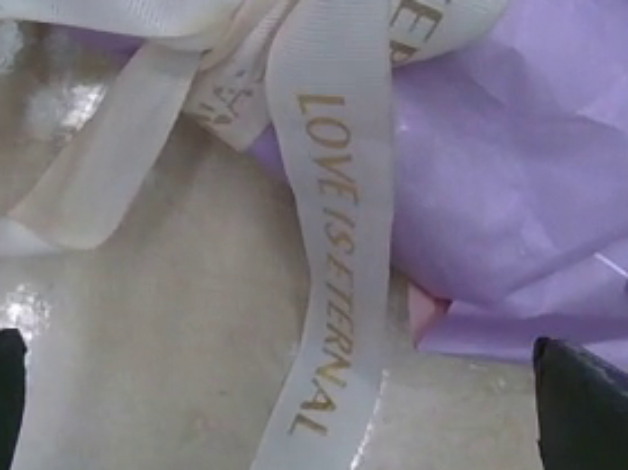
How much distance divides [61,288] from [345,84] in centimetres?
10.6

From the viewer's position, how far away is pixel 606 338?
20.4cm

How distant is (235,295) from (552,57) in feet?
0.344

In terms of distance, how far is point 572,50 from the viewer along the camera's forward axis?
7.09 inches

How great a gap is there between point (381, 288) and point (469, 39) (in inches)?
2.60

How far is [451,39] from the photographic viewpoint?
0.166m

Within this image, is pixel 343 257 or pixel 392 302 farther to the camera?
pixel 392 302

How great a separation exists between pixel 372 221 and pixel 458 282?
25 mm

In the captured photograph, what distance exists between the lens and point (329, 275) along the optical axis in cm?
21.9

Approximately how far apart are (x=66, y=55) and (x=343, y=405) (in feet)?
0.391

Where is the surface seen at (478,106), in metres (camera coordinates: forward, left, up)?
(0.183, -0.035, 0.027)

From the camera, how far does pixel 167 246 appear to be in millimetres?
233

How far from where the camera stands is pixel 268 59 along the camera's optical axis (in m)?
0.169

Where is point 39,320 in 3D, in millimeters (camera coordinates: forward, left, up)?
(231, 72, -22)

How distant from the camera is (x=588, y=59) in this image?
181 millimetres

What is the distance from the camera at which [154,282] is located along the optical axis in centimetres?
23.4

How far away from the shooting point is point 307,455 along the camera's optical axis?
243mm

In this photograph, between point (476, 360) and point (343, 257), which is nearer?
point (343, 257)

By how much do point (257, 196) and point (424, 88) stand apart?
0.069m

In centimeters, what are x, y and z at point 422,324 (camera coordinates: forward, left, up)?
(21.2, -2.6, -2.2)
